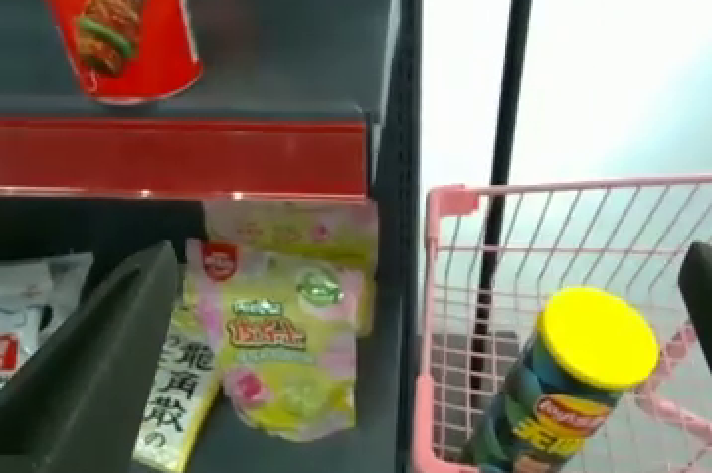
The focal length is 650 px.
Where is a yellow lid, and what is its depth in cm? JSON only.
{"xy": [597, 334], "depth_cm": 37.5}
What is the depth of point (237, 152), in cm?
33.7
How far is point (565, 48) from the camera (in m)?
2.342
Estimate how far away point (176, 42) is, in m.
0.324
